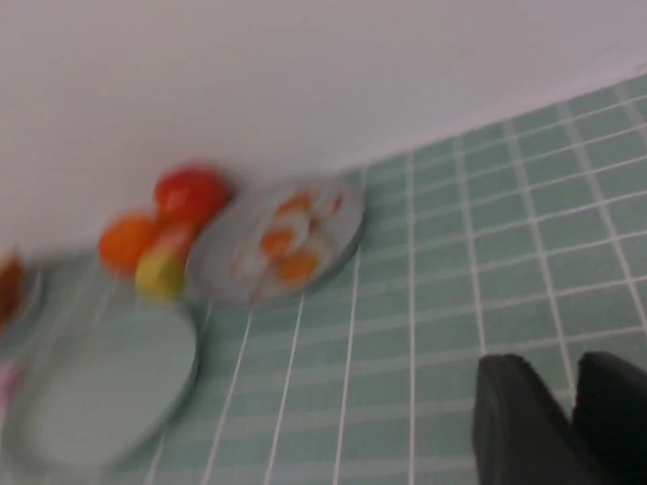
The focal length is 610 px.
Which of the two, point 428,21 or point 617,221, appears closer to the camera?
point 617,221

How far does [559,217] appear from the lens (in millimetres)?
461

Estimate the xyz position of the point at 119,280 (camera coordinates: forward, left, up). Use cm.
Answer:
(66.3, 22.3, -4.2)

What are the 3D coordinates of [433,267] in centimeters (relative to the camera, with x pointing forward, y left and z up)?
(47.8, -8.5, -1.9)

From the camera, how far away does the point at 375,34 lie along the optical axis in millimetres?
553

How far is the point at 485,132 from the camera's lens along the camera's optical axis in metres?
0.58

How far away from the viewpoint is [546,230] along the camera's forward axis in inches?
17.97

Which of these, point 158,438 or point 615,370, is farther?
point 158,438

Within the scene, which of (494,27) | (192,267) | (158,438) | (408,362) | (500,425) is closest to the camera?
(500,425)

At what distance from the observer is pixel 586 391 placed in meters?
0.11

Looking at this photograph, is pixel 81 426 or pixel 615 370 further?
pixel 81 426

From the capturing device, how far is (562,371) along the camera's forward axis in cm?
36.8

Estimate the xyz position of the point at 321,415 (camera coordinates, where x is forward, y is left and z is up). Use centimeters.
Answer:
(41.5, 0.1, -11.9)

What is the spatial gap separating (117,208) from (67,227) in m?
0.08

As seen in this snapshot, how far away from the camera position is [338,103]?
1.974ft

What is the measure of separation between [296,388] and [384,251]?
0.14 metres

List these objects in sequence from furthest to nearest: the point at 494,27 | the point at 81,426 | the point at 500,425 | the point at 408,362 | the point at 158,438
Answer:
the point at 494,27 → the point at 81,426 → the point at 158,438 → the point at 408,362 → the point at 500,425

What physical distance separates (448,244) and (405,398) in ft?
0.47

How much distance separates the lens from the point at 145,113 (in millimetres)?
630

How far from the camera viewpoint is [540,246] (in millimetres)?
448

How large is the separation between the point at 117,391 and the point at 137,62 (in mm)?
311

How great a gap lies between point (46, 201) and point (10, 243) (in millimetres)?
106

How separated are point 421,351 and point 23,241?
586 mm
